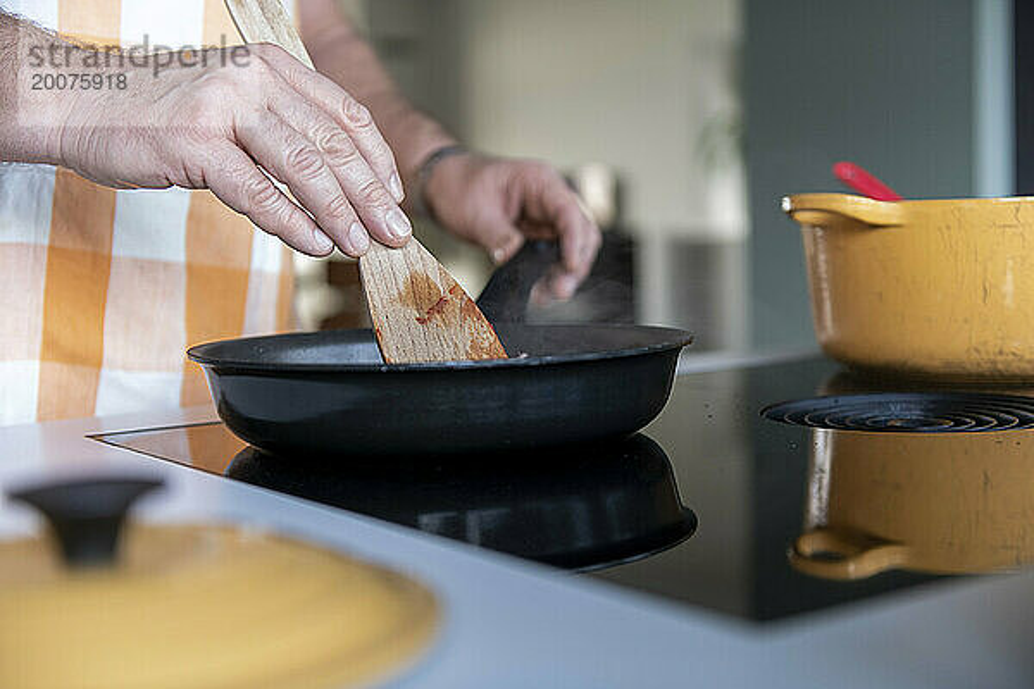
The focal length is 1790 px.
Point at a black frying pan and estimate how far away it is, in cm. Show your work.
Location: (447, 395)
Edges: (216, 398), (674, 367)
Span in pixels = sqrt((674 - 216)^2 + (398 - 367)^2) = 459 px
True span ≈ 23.0 cm
Depth = focal length * true span / span in pixels = 1790 * 23.0 / 459 = 89.7 cm
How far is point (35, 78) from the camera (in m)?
1.10
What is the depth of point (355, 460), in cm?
90.7
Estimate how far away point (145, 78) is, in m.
1.05
